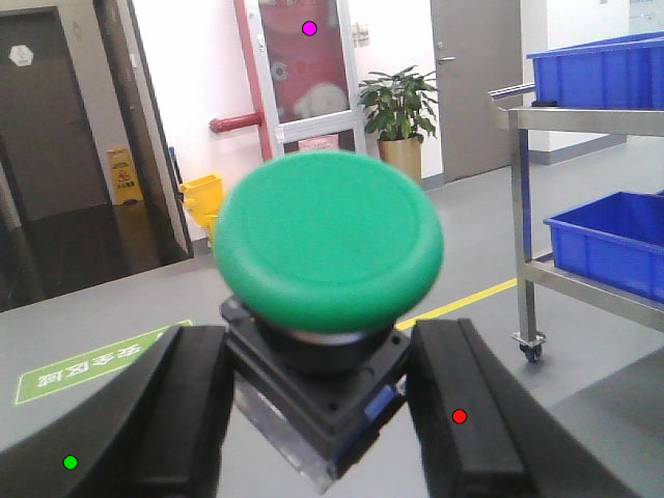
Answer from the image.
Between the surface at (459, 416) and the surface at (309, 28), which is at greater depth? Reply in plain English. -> The more distant is the surface at (309, 28).
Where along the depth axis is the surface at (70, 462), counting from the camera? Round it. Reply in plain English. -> 7cm, roughly.
